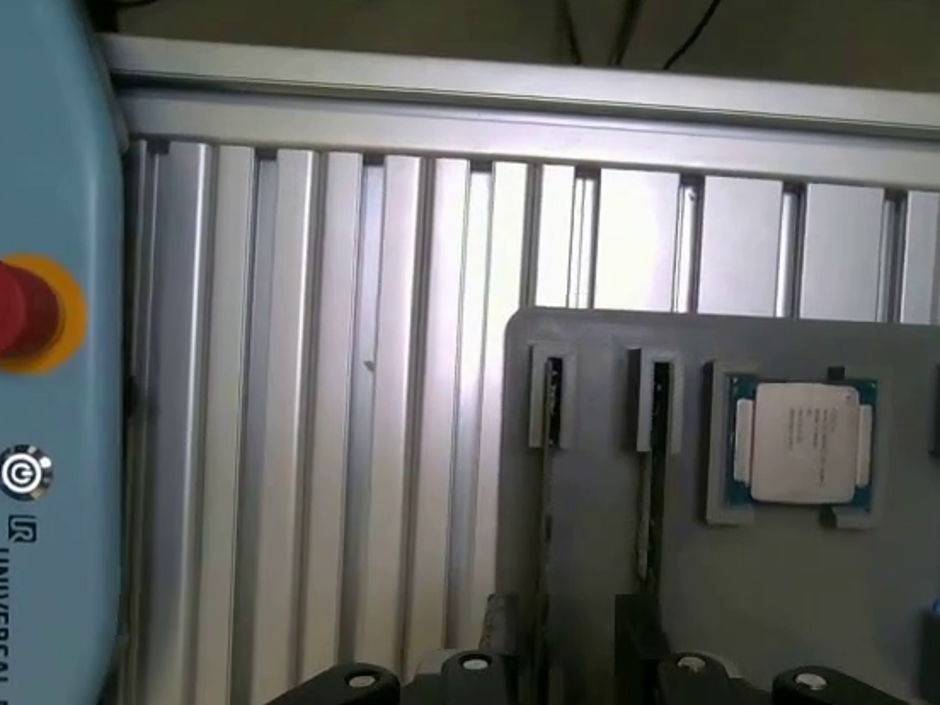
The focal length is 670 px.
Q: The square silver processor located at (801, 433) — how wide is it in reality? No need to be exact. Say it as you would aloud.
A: Two inches.
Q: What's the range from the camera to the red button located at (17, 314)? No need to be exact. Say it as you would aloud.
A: Seven inches.
